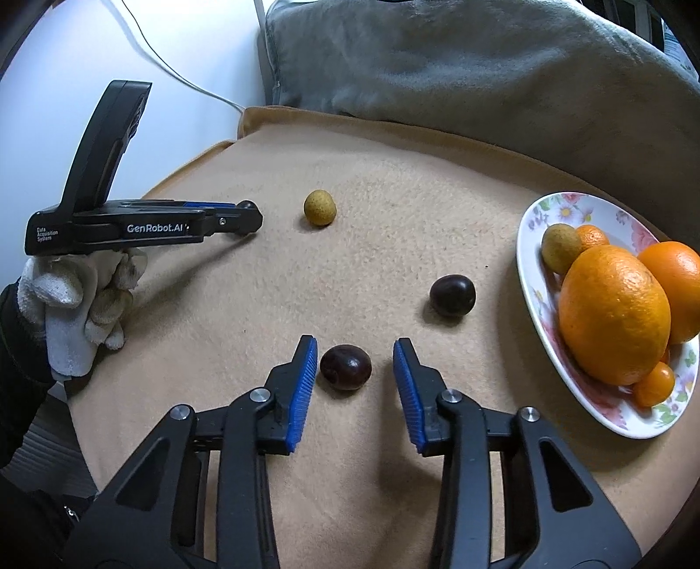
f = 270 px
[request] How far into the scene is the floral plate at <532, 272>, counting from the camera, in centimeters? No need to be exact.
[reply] Depth: 12 cm.
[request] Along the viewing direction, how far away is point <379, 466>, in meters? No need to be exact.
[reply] It's roughly 0.10 m from the lens.
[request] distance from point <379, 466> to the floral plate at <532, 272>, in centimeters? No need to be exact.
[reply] Roughly 12 cm.
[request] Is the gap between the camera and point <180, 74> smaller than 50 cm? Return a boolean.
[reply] true
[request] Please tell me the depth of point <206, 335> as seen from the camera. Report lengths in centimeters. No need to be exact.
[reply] 15 cm from the camera.
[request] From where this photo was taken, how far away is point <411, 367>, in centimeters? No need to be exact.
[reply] The camera is 9 cm from point <411, 367>.
